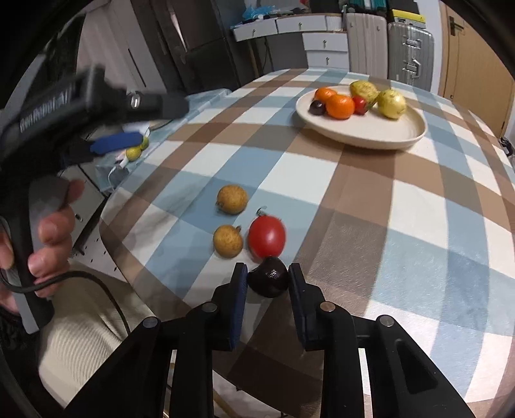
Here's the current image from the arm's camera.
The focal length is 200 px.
[request] For the red tomato and the dark plum, which is farther from the camera? Tell me briefly.
[reply] I'd go with the red tomato.
[request] Judging by the image, how wide do you think the red tomato is? Report lengths in cm. Tell me briefly.
[reply] 3.0 centimeters, roughly.
[request] What distance separates the cream plate seen at (386, 135) from the red tomato seen at (266, 236)? Report lengths in cm. Tell me briefly.
[reply] Looks like 22.1 centimeters.
